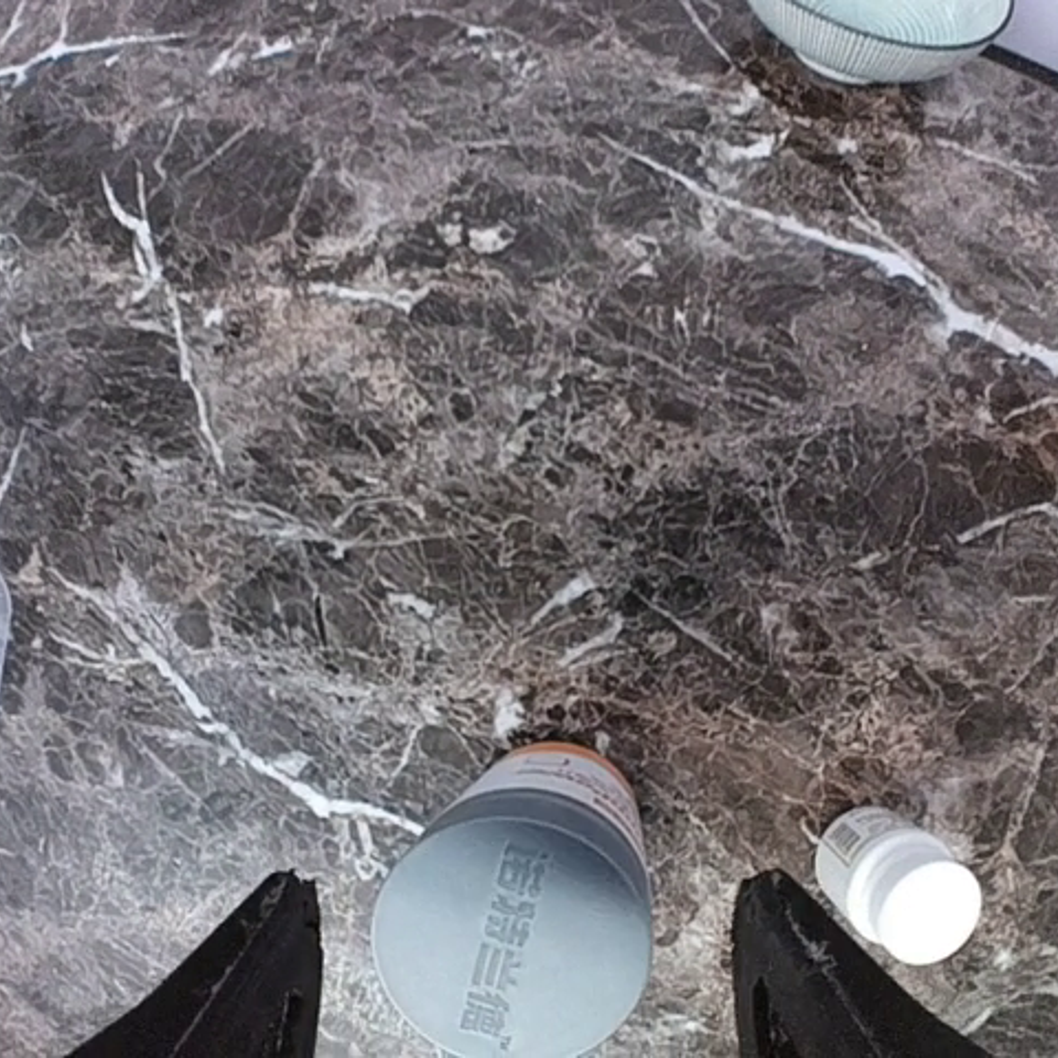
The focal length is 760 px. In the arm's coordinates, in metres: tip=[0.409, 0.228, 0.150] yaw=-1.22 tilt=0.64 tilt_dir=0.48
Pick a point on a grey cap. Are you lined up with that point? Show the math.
Grey cap: at (512, 935)
Going straight down, the gripper lands at: (541, 864)
Gap right in the image: about -0.005 m
Gap up in the image: about -0.014 m
Image right, in the arm's axes = (cos(yaw), sin(yaw)) = (cos(-1.22), sin(-1.22)) = (0.344, -0.939)
Image up, in the arm's axes = (-sin(yaw), cos(yaw)) = (0.939, 0.344)
Move = gap right * image right + gap up * image up = -0.005 * (0.344, -0.939) + (-0.014) * (0.939, 0.344) = (-0.015, 0.000) m
New position = tip + move = (0.409, 0.228) + (-0.015, 0.000) = (0.394, 0.228) m
Length of the move = sqrt((-0.015)^2 + 0.000^2) = 0.015 m
Lined up (within 0.02 m)? 0.015 < 0.02, so yes
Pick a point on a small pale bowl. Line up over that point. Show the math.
Small pale bowl: at (856, 42)
Going straight down, the gripper lands at: (541, 864)
Gap right in the image: about 0.104 m
Gap up in the image: about 0.229 m
Image right, in the arm's axes = (cos(yaw), sin(yaw)) = (cos(-1.22), sin(-1.22)) = (0.344, -0.939)
Image up, in the arm's axes = (-sin(yaw), cos(yaw)) = (0.939, 0.344)
Move = gap right * image right + gap up * image up = 0.104 * (0.344, -0.939) + 0.229 * (0.939, 0.344) = (0.251, -0.019) m
New position = tip + move = (0.409, 0.228) + (0.251, -0.019) = (0.660, 0.209) m
Length of the move = sqrt(0.251^2 + (-0.019)^2) = 0.252 m
Lined up already (within 0.02 m)? 0.252 >= 0.02, so no
